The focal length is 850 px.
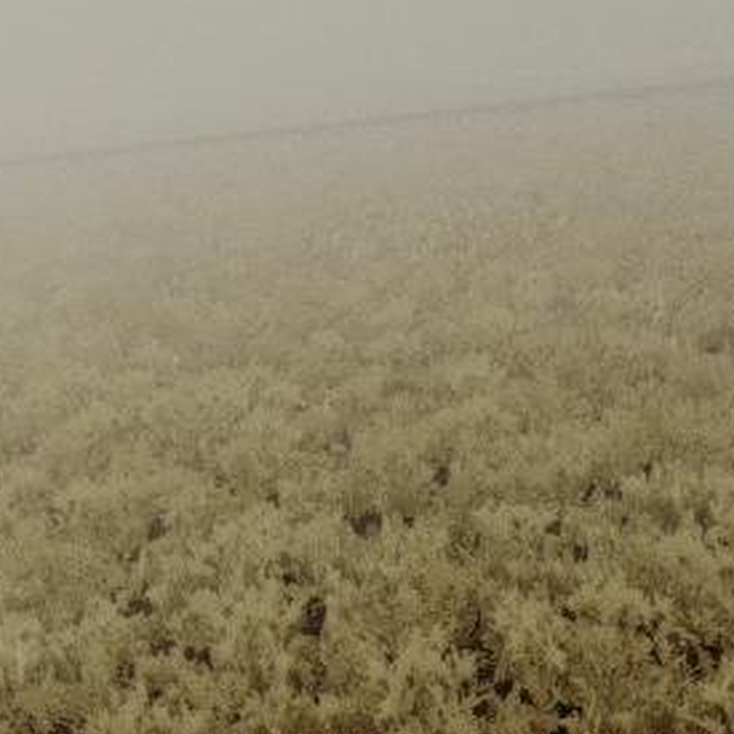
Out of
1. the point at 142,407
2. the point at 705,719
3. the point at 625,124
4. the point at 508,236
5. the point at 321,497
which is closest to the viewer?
the point at 705,719

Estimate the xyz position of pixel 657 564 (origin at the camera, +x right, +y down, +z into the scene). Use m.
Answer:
(1.76, 1.20, 5.82)

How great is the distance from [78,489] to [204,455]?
145 centimetres

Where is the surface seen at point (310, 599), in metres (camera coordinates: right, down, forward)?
(-0.44, 1.62, 6.20)

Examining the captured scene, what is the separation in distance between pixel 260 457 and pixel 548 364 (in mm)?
3109

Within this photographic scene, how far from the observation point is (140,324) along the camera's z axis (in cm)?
1116

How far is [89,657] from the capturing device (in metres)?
5.00

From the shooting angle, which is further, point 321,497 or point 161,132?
point 161,132

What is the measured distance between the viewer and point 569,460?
22.8 ft

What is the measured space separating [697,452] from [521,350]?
2.51 metres

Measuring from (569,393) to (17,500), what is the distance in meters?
5.06

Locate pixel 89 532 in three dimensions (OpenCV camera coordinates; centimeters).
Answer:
(-217, 126, 644)

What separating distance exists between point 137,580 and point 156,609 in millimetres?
285

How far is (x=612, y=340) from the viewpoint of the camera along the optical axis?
9.22 meters

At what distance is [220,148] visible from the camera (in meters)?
29.3

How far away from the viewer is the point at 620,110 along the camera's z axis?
3020 cm

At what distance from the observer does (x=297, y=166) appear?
24113 mm

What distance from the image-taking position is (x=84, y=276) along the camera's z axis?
12.8m

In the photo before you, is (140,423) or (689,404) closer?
(689,404)

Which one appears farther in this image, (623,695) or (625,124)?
(625,124)

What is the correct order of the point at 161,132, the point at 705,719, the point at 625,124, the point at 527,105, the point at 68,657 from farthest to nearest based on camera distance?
the point at 161,132, the point at 527,105, the point at 625,124, the point at 68,657, the point at 705,719
